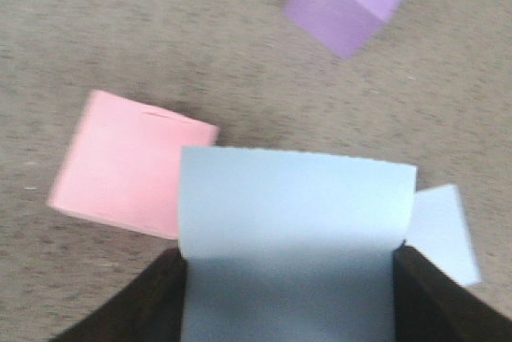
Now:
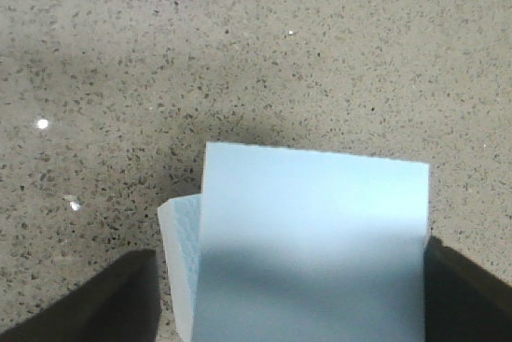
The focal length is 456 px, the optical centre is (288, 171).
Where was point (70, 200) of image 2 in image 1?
hidden
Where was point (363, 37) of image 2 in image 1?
[463, 80]
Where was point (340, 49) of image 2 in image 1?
[447, 90]
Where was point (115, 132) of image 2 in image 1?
hidden
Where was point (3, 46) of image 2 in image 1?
[228, 103]
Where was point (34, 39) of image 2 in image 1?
[247, 98]
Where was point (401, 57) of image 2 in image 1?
[492, 93]
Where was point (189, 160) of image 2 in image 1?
hidden
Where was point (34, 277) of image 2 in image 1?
hidden
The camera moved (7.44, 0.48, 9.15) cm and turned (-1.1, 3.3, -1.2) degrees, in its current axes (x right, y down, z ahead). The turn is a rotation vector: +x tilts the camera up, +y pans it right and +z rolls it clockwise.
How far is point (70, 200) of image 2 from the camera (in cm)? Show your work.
In image 1: hidden, so can't triangulate
Depth by eye: about 21.1 cm
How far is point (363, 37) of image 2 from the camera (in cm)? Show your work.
In image 1: (463, 80)
Lens distortion: small
With the camera's turn undone = (463, 80) rotated by (1.1, -3.3, 1.2) degrees = (436, 76)
Disparity in x = 436 - 363 = 73 px
Pixels from centre = 436 - 288 = 148 px
Depth = (focal length * move right - pixels from centre * move ahead) / disparity = (456 * 7.44 - 148 * 9.15) / 73 = (3392.64 - 1354.2) / 73 = 2038.44 / 73 = 27.9 cm
